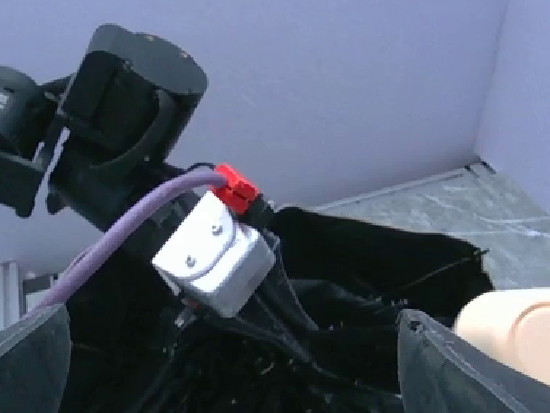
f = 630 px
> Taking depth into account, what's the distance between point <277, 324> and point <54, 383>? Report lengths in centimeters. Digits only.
28.0
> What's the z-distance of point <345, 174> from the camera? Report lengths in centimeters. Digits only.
95.8
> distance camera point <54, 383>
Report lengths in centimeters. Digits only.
13.3
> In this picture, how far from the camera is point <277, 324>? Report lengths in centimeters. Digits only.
40.6
